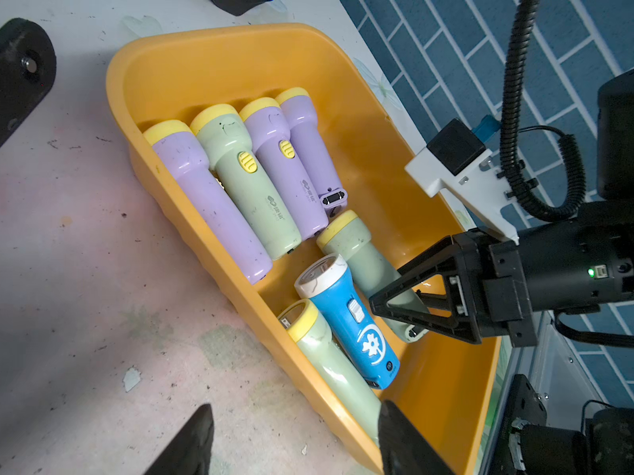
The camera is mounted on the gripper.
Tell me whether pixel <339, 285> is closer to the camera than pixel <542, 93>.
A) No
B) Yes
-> B)
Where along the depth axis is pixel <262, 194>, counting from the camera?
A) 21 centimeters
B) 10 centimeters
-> A)
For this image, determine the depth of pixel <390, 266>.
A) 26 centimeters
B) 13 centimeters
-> A)
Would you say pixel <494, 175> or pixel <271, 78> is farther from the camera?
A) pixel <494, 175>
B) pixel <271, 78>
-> B)
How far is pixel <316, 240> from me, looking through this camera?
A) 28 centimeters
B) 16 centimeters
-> A)
